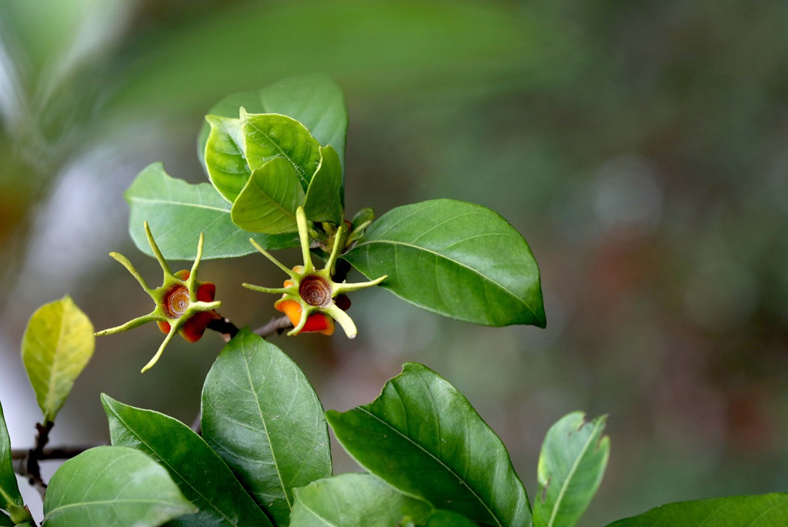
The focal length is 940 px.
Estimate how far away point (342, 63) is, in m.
0.106
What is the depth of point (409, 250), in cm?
20.3
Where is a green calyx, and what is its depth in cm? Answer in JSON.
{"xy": [166, 297], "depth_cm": 19.8}
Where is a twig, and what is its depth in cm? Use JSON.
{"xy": [260, 331], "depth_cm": 23.7}
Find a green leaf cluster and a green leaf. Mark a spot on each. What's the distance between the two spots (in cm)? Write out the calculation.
Green leaf cluster: pixel (308, 173), depth ≈ 20.3 cm
Green leaf: pixel (453, 262), depth ≈ 19.8 cm
Offset across the image ≈ 3.7 cm
Depth offset = 20.3 − 19.8 = 0.5 cm
Distance = √(offset across the image² + depth offset²) = √(3.7² + 0.5²) = 3.7 cm
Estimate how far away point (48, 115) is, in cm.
11.5
